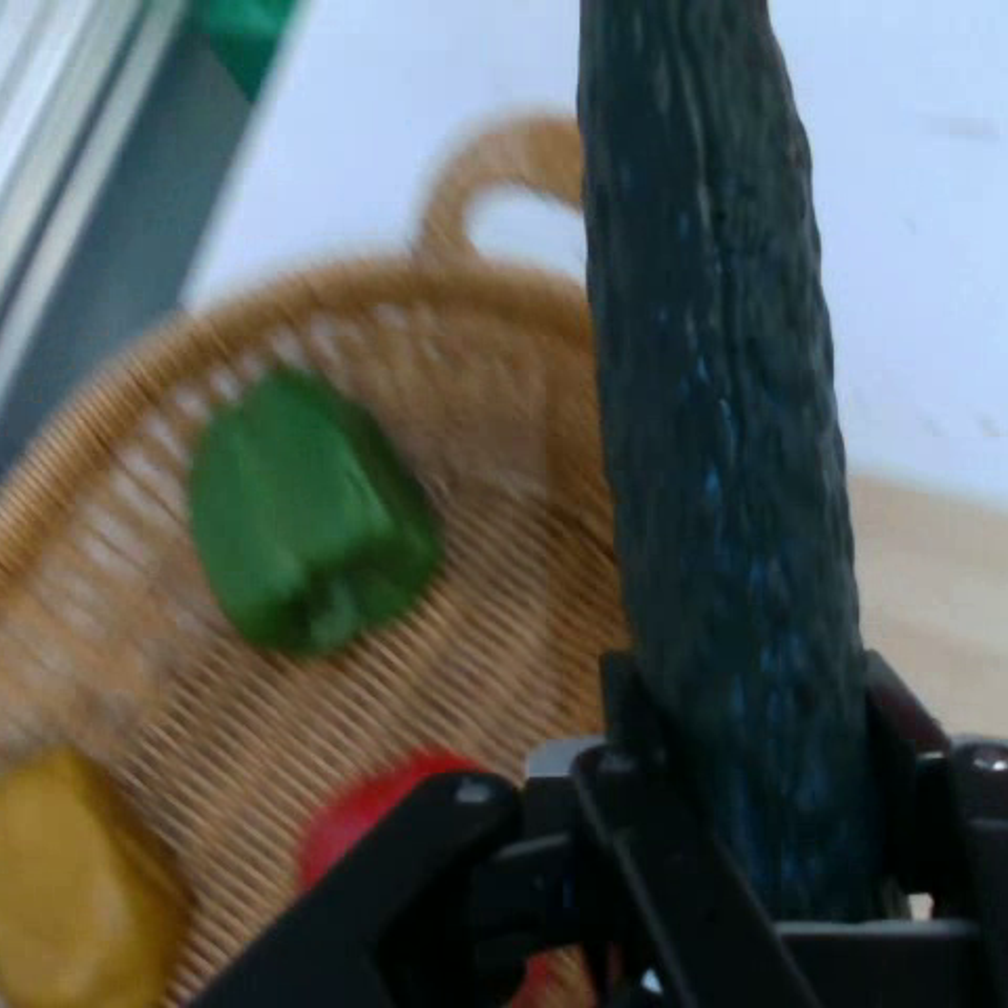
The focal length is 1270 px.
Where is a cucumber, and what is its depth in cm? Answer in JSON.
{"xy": [721, 486], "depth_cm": 14.4}
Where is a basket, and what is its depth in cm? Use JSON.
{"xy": [51, 631], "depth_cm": 43.0}
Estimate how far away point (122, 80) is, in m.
0.673
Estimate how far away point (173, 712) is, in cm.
44.4
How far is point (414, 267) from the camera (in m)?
0.405
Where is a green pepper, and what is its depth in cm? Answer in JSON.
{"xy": [307, 511], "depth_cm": 38.3}
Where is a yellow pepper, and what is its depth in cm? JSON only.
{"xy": [59, 883], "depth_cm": 37.9}
